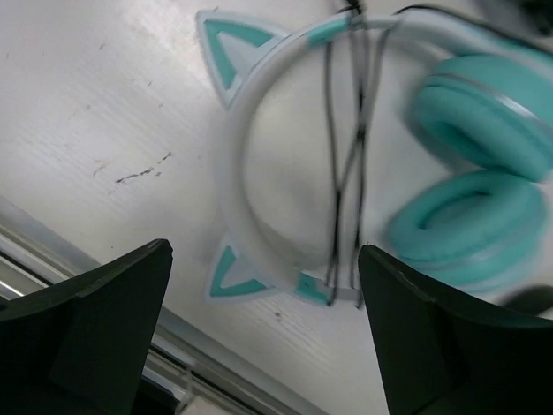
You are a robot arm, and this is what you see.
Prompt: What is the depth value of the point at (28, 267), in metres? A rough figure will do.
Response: ~0.23 metres

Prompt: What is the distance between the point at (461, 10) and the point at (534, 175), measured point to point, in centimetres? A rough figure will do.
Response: ~12 centimetres

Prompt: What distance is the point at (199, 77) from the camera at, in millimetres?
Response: ~211 millimetres

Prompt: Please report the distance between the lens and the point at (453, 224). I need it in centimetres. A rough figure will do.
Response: ~19 centimetres

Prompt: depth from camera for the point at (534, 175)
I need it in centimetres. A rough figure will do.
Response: ~19 centimetres

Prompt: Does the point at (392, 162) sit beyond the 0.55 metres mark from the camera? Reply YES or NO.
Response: NO

